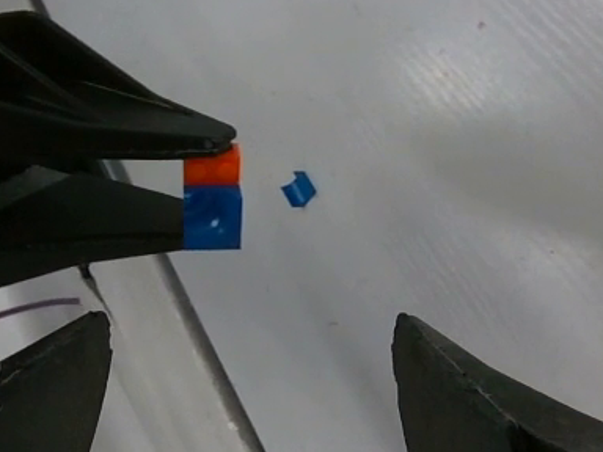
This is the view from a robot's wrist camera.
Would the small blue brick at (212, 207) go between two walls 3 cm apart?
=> Yes.
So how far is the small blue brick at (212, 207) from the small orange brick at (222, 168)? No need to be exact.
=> 1 cm.
